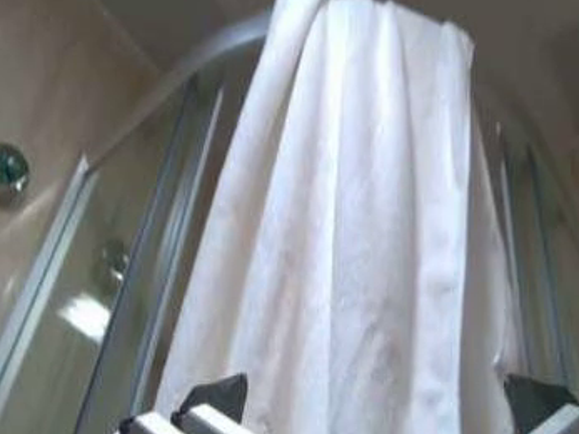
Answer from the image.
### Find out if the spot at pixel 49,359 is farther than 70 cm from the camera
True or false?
true

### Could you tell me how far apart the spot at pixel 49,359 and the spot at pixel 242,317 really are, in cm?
65.8 cm

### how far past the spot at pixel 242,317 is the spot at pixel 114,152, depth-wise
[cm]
66.0 cm

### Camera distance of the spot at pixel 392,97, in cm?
78.8 cm

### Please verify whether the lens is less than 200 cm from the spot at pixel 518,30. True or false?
true

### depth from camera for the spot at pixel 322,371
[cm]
55.0 cm

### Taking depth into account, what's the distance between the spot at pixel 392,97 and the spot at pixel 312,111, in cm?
12.1 cm

